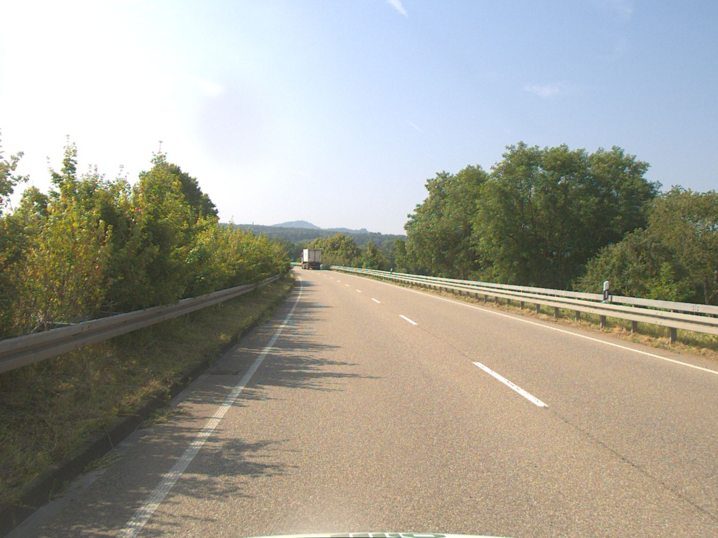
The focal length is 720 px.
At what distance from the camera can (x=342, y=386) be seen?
31.4 ft

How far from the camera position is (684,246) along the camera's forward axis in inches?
2347

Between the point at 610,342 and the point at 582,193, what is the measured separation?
59.6m

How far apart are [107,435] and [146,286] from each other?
187 inches

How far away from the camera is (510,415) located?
777cm

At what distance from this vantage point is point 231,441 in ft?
21.4

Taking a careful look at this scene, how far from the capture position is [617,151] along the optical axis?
75.5 meters

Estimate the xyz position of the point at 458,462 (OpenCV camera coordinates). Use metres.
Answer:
(0.80, 1.48, 5.83)

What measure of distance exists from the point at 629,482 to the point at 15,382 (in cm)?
537

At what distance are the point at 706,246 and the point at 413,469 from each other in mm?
62607

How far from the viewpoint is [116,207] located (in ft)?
34.3

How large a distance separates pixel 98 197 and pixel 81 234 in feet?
5.36

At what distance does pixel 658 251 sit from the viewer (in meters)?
56.4

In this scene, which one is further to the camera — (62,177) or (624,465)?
(62,177)

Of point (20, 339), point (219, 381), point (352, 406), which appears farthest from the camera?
point (219, 381)

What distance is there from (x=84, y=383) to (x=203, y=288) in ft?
23.4

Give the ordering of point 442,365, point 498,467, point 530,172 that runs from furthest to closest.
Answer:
point 530,172, point 442,365, point 498,467

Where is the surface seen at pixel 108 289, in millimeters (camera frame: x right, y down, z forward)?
(-3411, 264, 9830)

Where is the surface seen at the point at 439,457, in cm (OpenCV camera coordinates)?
(67, 150, 607)

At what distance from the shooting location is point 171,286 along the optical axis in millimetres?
11097

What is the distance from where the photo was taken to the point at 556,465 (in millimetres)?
5823

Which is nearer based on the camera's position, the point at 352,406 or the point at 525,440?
the point at 525,440
